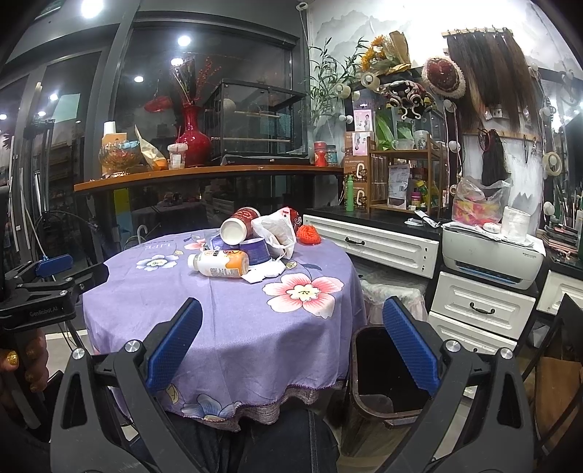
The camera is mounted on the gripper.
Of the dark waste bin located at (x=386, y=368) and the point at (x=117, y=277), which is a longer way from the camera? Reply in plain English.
Of the two, the dark waste bin located at (x=386, y=368) and the point at (x=117, y=277), the farther is the dark waste bin located at (x=386, y=368).
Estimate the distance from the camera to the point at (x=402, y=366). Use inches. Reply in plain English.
In camera coordinates, the point at (x=402, y=366) has a depth of 20.2 inches.
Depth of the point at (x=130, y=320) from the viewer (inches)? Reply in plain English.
In this image, the depth of the point at (x=130, y=320) is roughly 11.5 inches.
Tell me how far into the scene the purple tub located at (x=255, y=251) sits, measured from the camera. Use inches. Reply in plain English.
The purple tub located at (x=255, y=251) sits 20.3 inches from the camera.
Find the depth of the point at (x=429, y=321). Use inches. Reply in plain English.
The depth of the point at (x=429, y=321) is 29.0 inches.
